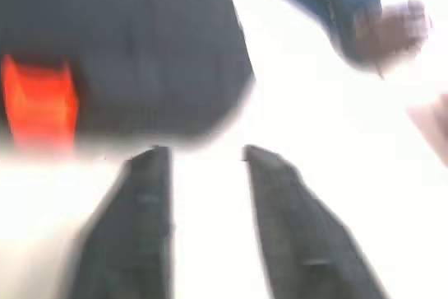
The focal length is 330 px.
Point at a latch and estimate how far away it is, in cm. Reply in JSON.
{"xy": [38, 100], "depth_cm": 15.1}
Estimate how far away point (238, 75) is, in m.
0.202
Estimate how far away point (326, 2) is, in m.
0.396
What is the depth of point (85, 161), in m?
0.181
